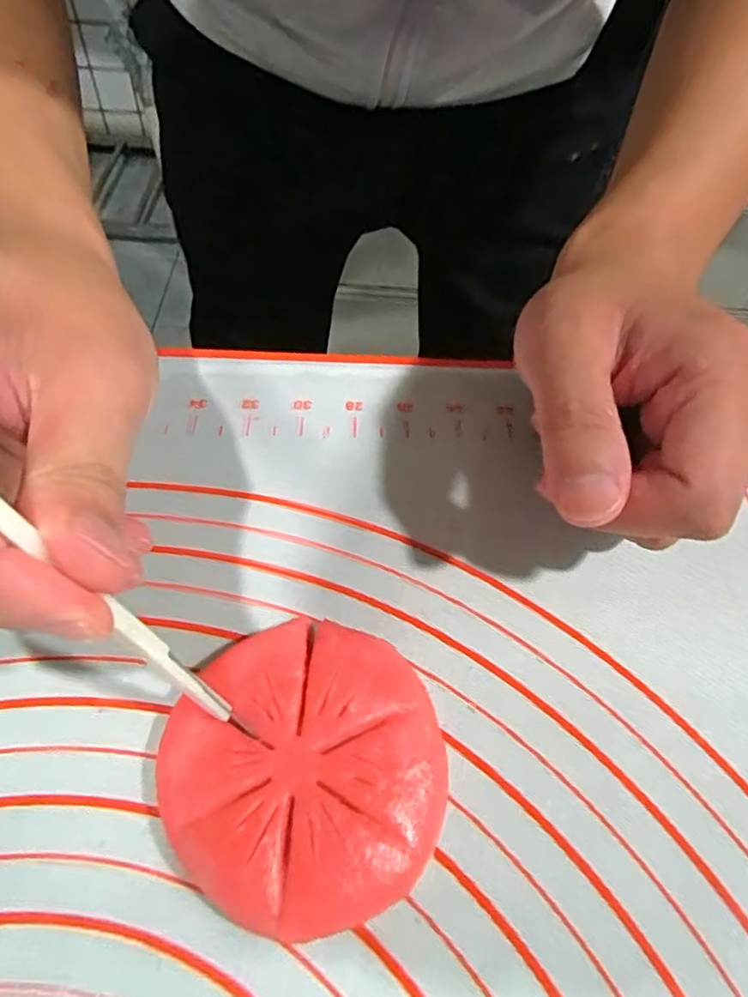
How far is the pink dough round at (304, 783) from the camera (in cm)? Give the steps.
Endpoints: (300, 617), (300, 942)
Real size ≈ 8.3 cm
Size in the image = 942 − 617 = 325 px
Focal length ≈ 630 px
Depth = focal length × real size / size in the image = 630 × 8.3 / 325 = 16.1 cm
